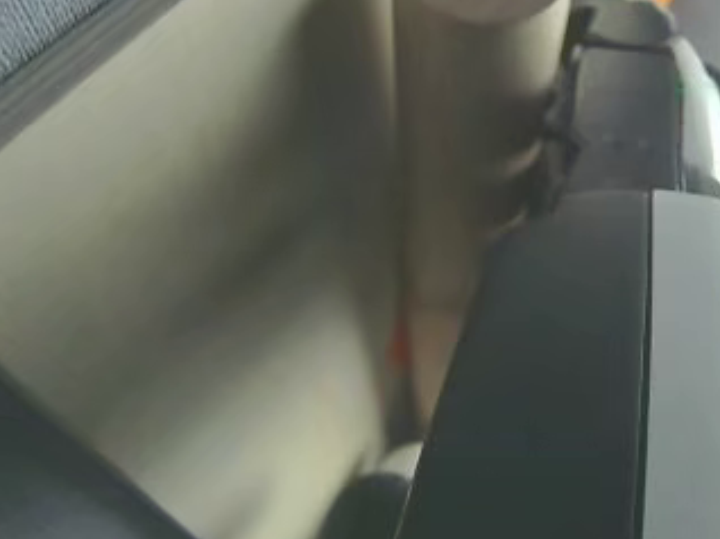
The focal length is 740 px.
**Question:** Where along the depth axis is point <75, 381>, counting from the camera (cm)? Just the number.
**Answer:** 10.2

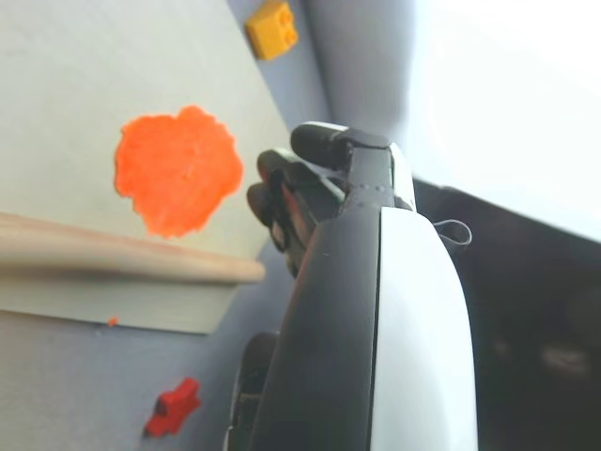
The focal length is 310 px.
**Question:** Where along the depth axis is point <46, 65>, counting from the camera (cm)? Just the number.
**Answer:** 13.3

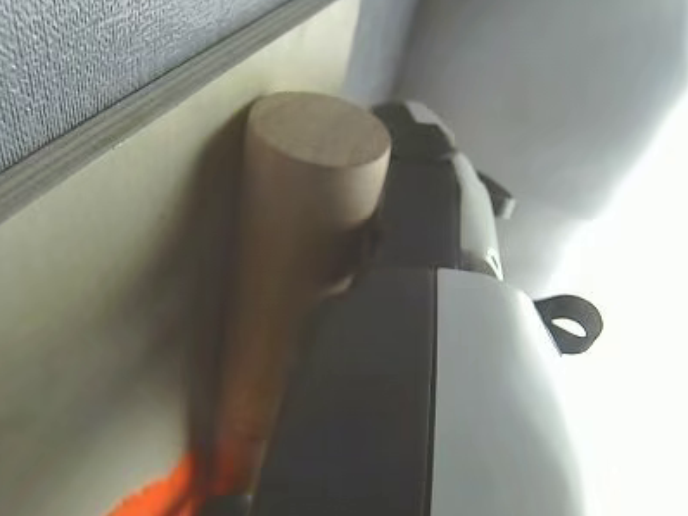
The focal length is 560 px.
**Question:** Where along the depth axis is point <201, 389>, counting from the camera (cm)? Just the number.
**Answer:** 13.9

